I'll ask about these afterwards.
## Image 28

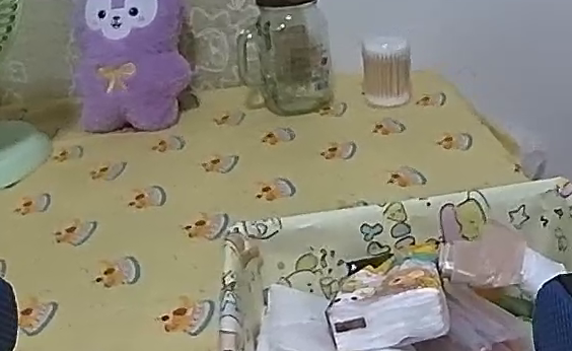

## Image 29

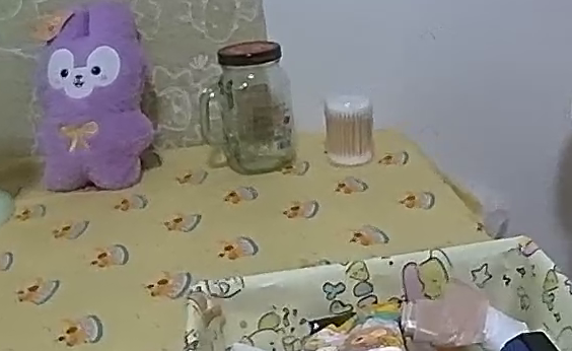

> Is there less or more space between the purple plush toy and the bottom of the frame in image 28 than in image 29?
more
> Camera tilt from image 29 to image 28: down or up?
down
